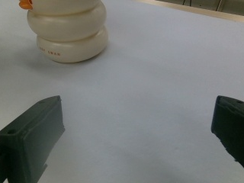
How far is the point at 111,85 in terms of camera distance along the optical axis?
19.7 cm

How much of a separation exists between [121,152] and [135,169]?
18 mm

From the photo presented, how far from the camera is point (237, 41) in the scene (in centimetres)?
26.3

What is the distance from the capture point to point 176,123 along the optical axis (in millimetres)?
158

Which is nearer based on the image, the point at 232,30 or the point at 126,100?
the point at 126,100

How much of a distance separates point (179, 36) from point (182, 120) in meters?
0.17

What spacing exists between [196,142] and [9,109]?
187 mm

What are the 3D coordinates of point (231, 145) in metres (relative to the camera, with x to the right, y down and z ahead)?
(0.053, 0.026, 0.079)

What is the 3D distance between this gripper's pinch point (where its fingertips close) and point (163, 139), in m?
0.06

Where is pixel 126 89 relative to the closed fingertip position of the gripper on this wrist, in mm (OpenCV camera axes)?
(-3, -9, 79)

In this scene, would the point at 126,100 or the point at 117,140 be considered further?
the point at 126,100

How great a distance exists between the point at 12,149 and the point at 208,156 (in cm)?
13.8

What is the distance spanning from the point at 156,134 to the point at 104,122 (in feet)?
0.16

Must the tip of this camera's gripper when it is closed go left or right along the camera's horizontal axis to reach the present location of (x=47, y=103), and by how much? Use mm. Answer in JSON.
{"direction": "left", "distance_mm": 45}

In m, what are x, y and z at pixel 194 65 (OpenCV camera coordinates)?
(0.096, -0.034, 0.221)

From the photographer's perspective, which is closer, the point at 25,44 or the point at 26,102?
the point at 26,102

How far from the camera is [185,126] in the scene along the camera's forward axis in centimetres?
15.5

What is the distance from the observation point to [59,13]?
17.9cm

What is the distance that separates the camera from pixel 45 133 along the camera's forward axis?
0.07m

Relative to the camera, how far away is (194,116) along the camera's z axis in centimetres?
16.3

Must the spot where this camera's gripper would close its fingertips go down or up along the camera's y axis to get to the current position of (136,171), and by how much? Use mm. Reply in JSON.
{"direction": "down", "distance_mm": 56}

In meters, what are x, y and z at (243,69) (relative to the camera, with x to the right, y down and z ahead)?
(0.157, -0.028, 0.213)

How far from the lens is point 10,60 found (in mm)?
238

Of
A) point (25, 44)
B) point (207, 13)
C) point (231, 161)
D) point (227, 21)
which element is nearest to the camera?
point (231, 161)

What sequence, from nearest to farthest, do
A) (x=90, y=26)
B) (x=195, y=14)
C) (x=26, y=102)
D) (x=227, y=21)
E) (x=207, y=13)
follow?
(x=26, y=102) < (x=90, y=26) < (x=227, y=21) < (x=195, y=14) < (x=207, y=13)

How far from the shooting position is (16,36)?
0.949 ft

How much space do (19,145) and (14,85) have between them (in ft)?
0.57
